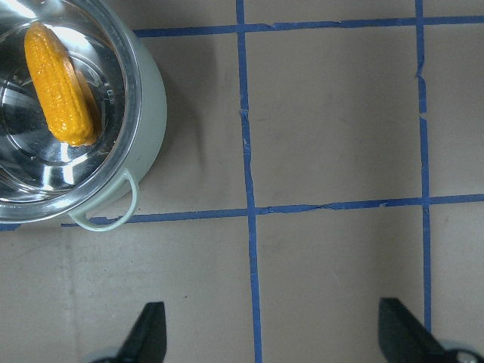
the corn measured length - 13.8 centimeters.
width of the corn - 5.6 centimeters.
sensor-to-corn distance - 36.7 centimeters.
